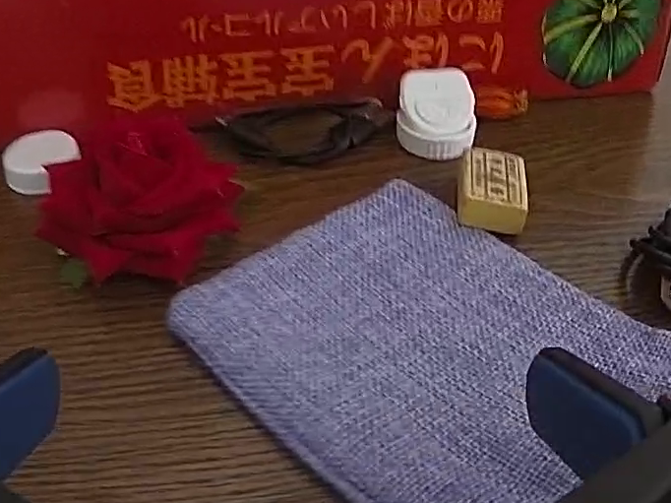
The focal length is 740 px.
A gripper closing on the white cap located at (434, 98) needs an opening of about 29 mm.
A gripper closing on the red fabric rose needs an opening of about 50 mm.
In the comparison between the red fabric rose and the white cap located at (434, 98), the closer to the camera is the red fabric rose.
